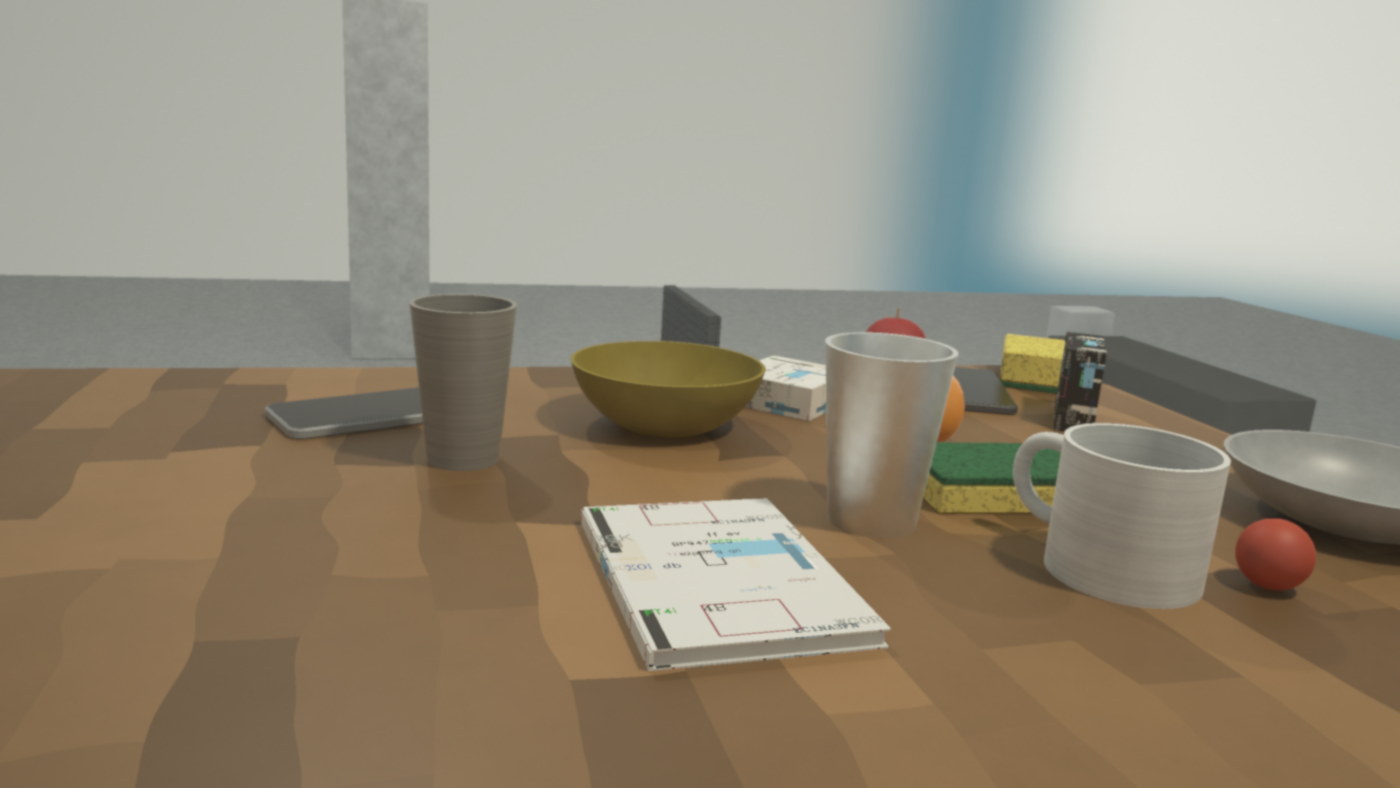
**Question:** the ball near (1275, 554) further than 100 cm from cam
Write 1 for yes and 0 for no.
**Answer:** 0

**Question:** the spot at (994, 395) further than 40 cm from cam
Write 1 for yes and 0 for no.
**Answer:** 1

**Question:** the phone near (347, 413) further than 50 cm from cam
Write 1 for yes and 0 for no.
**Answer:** 1

